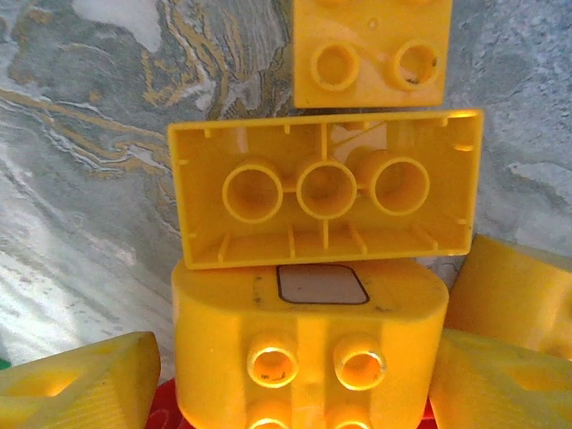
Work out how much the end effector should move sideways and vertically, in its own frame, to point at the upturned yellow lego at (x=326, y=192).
Right 0.3 in, up 1.6 in.
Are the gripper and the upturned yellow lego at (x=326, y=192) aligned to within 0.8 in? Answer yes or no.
No.
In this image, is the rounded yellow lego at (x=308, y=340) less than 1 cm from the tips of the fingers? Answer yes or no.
No.
